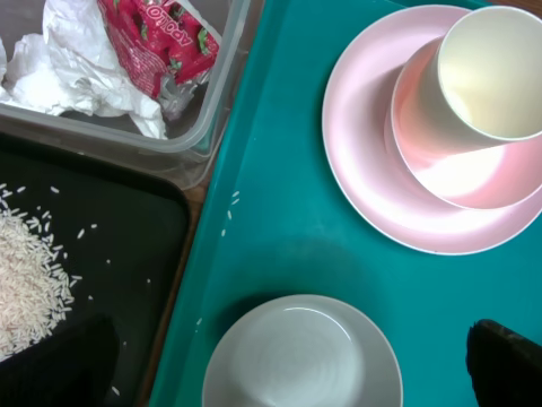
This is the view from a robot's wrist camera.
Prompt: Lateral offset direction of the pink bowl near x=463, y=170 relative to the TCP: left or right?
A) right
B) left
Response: A) right

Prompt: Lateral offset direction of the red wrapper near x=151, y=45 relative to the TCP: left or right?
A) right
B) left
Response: B) left

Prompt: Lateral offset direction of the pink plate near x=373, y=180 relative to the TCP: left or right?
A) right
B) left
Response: A) right

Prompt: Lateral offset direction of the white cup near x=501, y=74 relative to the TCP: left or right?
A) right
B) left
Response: A) right

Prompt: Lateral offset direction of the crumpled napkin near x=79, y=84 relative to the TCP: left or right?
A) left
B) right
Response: A) left

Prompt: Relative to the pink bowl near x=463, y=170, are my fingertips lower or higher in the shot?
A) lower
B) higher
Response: A) lower

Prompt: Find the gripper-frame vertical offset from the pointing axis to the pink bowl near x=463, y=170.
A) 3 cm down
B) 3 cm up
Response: A) 3 cm down

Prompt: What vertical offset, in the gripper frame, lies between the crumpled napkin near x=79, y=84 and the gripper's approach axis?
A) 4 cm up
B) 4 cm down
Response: A) 4 cm up

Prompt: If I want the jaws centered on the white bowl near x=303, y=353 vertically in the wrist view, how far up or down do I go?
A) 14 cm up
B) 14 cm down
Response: B) 14 cm down

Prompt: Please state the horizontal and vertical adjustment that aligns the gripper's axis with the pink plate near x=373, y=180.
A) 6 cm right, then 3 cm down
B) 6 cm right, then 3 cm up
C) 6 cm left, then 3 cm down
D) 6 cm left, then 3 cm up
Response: A) 6 cm right, then 3 cm down

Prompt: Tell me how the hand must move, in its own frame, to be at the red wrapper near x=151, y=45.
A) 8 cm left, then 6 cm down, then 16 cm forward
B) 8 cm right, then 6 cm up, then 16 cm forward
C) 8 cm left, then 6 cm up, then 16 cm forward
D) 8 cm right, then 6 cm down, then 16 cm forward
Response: C) 8 cm left, then 6 cm up, then 16 cm forward

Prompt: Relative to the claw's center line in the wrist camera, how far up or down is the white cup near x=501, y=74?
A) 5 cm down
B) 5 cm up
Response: B) 5 cm up

